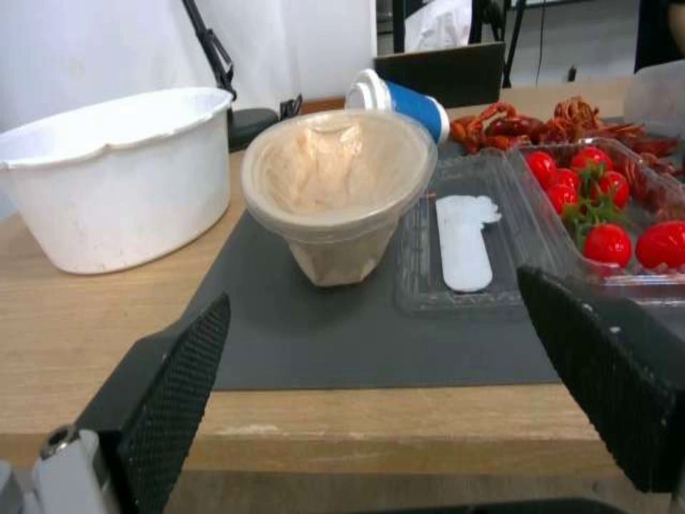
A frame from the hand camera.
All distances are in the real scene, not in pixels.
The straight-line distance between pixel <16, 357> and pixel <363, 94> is 14.1 in.
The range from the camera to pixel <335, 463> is 7.2 in.
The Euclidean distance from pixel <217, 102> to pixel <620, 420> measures 16.9 in.
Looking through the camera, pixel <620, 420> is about 3.1 in away.
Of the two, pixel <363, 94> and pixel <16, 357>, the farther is pixel <363, 94>.
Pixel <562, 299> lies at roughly 3.7 in from the camera.
